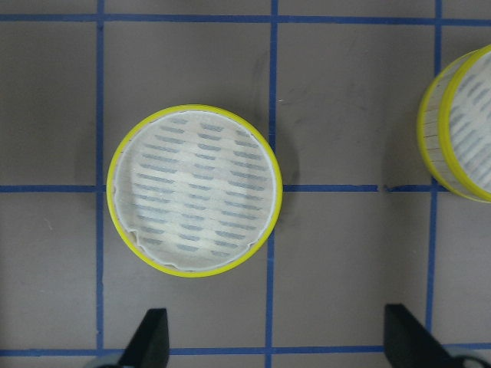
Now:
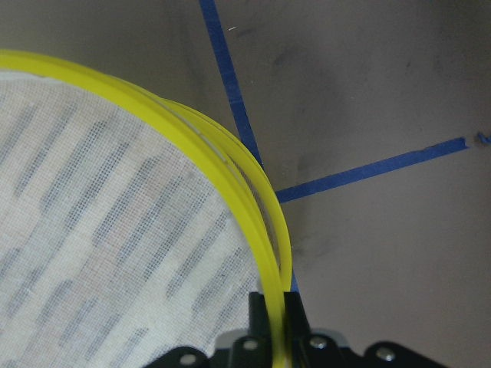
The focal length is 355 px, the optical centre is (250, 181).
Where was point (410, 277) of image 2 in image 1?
[334, 252]
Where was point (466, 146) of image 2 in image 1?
[377, 190]
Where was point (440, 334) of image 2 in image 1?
[344, 291]
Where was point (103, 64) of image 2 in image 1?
[214, 98]
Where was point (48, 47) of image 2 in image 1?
[191, 82]
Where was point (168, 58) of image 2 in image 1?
[246, 104]
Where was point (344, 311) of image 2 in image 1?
[295, 261]
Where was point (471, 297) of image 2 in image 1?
[364, 273]
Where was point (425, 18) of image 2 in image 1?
[370, 123]
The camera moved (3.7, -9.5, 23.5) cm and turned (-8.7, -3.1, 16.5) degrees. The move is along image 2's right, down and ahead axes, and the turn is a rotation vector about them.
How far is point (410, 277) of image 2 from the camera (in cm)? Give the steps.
In image 1: (334, 252)
Lens distortion: small
Without the rotation = (334, 252) rotated by (8.7, 3.1, -16.5) degrees = (362, 169)
Shift in y = 169 − 277 = -108 px
Pixels from centre = 169 − 181 = -12 px
Depth = (focal length × move down − pixels from centre × move ahead) ÷ shift = (355 × (-9.5) − (-12) × 23.5) ÷ (-108) = (-3372.5 − (-282)) ÷ (-108) = -3090.5 ÷ (-108) = 28.6 cm
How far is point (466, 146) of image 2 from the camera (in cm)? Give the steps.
In image 1: (377, 190)
Lens distortion: small
Without the rotation = (377, 190) rotated by (8.7, 3.1, -16.5) degrees = (390, 95)
Shift in x = 390 − 466 = -76 px
Pixels from centre = 390 − 250 = 140 px
Depth = (focal length × move right − pixels from centre × move ahead) ÷ shift = (355 × 3.7 − 140 × 23.5) ÷ (-76) = (1313.5 − 3290) ÷ (-76) = -1976.5 ÷ (-76) = 26.0 cm
